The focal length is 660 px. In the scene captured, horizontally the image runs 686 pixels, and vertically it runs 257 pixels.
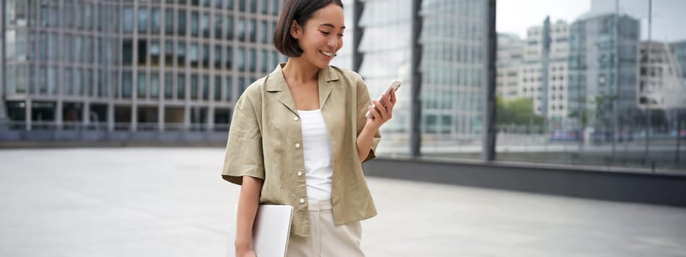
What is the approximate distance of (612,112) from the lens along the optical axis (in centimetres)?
1359

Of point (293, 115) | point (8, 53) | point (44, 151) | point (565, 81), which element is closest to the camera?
point (293, 115)

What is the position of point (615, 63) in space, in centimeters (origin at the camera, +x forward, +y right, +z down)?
(1347, 555, -133)

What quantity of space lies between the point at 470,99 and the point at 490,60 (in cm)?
118

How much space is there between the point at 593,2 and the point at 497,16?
2.42 metres

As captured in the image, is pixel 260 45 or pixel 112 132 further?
pixel 260 45

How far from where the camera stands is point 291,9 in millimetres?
2123

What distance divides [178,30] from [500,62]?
52856 millimetres

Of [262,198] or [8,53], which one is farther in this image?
[8,53]

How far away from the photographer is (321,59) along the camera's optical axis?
6.97 feet

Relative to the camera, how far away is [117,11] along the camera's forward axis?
62.0m

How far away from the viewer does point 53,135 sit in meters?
42.0

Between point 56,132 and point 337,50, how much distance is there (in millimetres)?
44147

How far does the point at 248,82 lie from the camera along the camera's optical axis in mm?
68000

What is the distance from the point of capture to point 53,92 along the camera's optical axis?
59.1m

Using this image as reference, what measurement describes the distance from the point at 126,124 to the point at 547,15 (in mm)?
51065

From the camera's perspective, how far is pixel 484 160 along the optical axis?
15.4 m

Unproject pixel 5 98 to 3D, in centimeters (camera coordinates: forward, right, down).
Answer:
(5834, -2984, -270)

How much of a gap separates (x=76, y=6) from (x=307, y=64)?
6354cm

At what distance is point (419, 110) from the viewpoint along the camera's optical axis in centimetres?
1769

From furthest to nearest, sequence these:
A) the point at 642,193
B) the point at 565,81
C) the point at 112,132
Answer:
the point at 112,132
the point at 565,81
the point at 642,193

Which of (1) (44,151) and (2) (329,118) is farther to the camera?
(1) (44,151)

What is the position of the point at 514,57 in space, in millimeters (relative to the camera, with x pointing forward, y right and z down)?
(15344, 3984, -1650)
